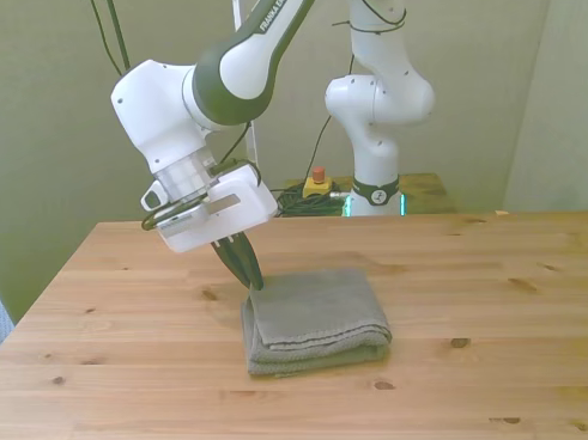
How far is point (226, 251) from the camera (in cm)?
71.3
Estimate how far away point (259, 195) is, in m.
0.636
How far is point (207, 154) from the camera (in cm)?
65.2
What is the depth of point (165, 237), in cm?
73.1
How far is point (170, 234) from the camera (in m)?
0.727
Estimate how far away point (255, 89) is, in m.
0.578
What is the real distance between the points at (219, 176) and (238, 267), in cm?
15.1
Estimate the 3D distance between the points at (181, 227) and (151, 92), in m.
0.200
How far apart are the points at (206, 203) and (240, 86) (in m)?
0.178
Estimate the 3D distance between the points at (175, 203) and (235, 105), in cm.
18.6
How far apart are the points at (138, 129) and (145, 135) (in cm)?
1.2
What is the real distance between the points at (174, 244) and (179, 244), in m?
0.009
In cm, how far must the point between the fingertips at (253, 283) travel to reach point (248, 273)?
3.0
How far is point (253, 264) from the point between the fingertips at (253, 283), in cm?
3.6
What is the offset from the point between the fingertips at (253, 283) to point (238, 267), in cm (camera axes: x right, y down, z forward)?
-2.1, -2.7, -1.1
